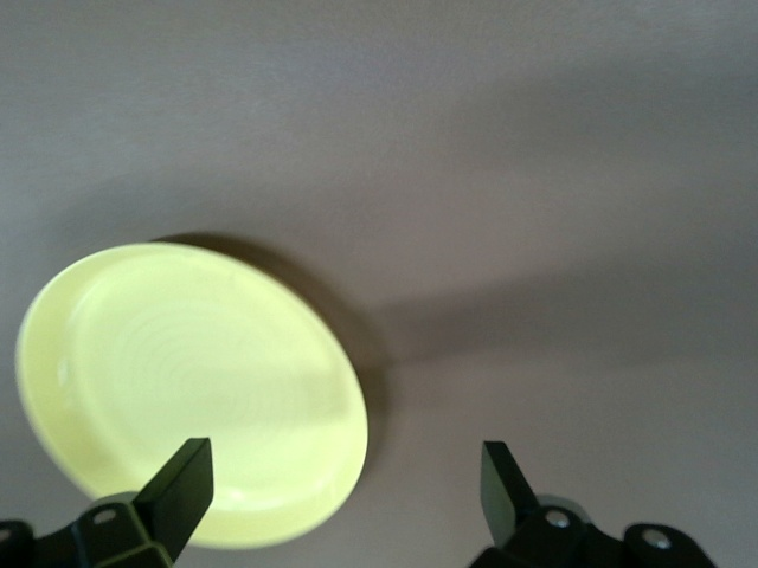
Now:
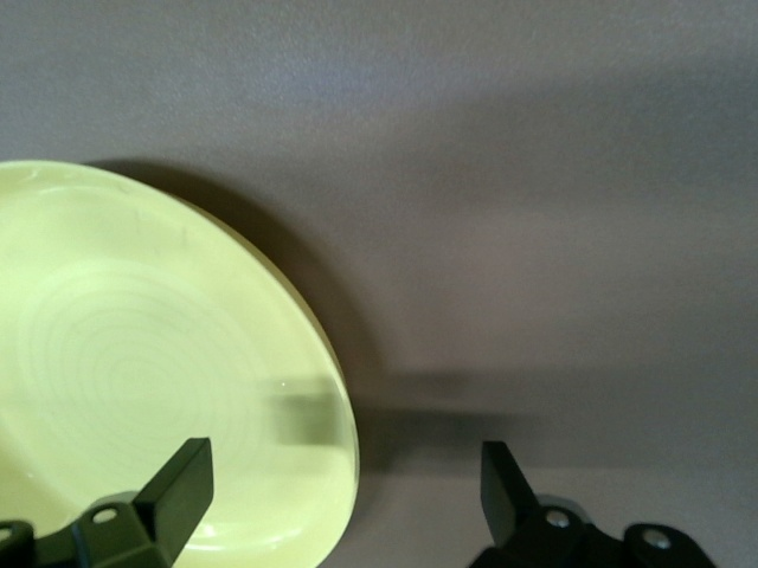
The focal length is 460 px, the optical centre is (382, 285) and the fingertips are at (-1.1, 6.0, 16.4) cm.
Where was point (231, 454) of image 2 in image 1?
[274, 430]
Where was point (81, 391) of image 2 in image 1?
[159, 396]
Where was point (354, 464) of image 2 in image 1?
[365, 426]
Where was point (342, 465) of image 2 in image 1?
[355, 428]
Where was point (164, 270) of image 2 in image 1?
[217, 305]
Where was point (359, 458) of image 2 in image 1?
[368, 420]
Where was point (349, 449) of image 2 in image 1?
[360, 416]
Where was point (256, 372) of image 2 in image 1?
[288, 368]
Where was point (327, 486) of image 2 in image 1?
[344, 444]
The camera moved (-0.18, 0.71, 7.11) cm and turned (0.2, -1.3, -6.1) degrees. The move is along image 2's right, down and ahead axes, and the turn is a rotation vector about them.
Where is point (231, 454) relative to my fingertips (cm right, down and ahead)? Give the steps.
In image 1: (274, 430)
Lens distortion: small
Without the rotation = (274, 430) rotated by (-0.2, 1.3, 6.1) degrees = (270, 419)
Disparity in x = 270 - 231 = 39 px
Pixels from centre = 270 - 382 = -112 px
Depth = (focal length × move right - pixels from centre × move ahead) / disparity = (460 × (-0.18) - (-112) × 7.11) / 39 = (-82.8 - (-796.32)) / 39 = 713.52 / 39 = 18.3 cm
Right of the camera = (x - centre x) × depth / focal length = (231 - 382) × 18.3 / 460 = -6.0 cm
Down from the camera = (y - centre y) × depth / focal length = (454 - 285) × 18.3 / 460 = 6.7 cm
Offset = (right, down, depth) - fingertips = (-6.0, 6.7, 18.3) - (-1.1, 6.0, 16.4) = (-4.9, 0.7, 1.9) cm
Between the fingers? no
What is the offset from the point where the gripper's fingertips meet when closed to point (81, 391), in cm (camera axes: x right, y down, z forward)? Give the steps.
In image 1: (159, 396)
Lens distortion: small
Without the rotation = (159, 396) rotated by (-0.2, 1.3, 6.1) degrees = (161, 373)
Disparity in x = 161 - 81 = 80 px
Pixels from centre = 161 - 382 = -221 px
Depth = (focal length × move right - pixels from centre × move ahead) / disparity = (460 × (-0.18) - (-221) × 7.11) / 80 = (-82.8 - (-1571.31)) / 80 = 1488.51 / 80 = 18.6 cm
Right of the camera = (x - centre x) × depth / focal length = (81 - 382) × 18.6 / 460 = -12.2 cm
Down from the camera = (y - centre y) × depth / focal length = (391 - 285) × 18.6 / 460 = 4.3 cm
Offset = (right, down, depth) - fingertips = (-12.2, 4.3, 18.6) - (-1.1, 6.0, 16.4) = (-11.1, -1.7, 2.2) cm
Between the fingers? no
